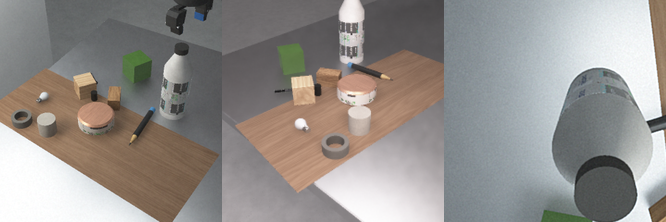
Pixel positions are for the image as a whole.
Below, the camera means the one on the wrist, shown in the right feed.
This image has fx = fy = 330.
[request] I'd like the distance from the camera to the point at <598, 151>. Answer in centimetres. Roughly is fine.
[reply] ~17 cm
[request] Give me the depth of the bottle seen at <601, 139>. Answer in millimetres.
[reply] ~177 mm
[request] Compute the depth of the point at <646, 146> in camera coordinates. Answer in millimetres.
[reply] ~194 mm
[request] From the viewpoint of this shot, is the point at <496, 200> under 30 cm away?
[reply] no
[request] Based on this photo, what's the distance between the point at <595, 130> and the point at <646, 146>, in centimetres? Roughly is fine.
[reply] ~4 cm
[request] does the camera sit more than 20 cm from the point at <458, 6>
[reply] yes
